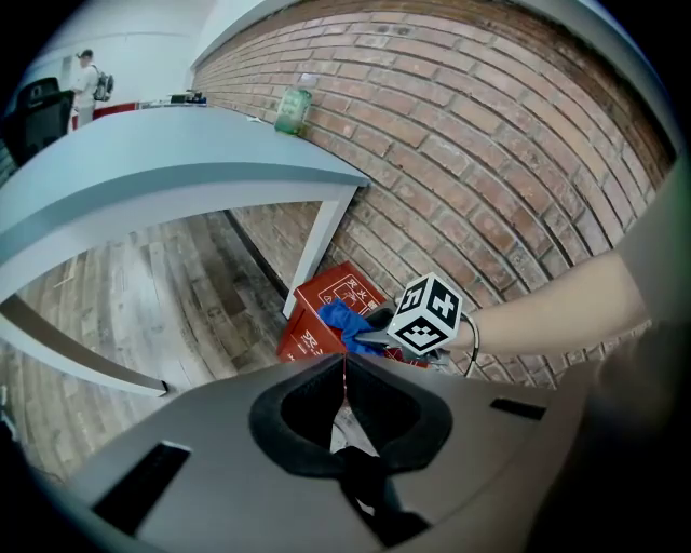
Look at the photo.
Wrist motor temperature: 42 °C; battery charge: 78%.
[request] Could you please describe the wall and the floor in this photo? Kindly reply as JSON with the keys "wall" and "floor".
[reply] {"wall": "reddish brick", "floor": "grey-brown wood-look planks"}
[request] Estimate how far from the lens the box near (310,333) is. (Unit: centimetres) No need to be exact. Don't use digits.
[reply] forty centimetres
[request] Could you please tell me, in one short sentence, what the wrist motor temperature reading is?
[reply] The wrist motor temperature is 42 °C.
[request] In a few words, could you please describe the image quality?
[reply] Fisheye distortion, dark corners, slightly soft.
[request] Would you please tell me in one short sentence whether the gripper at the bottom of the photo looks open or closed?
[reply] The gripper's black fingers appear to be closed, with their tips together.
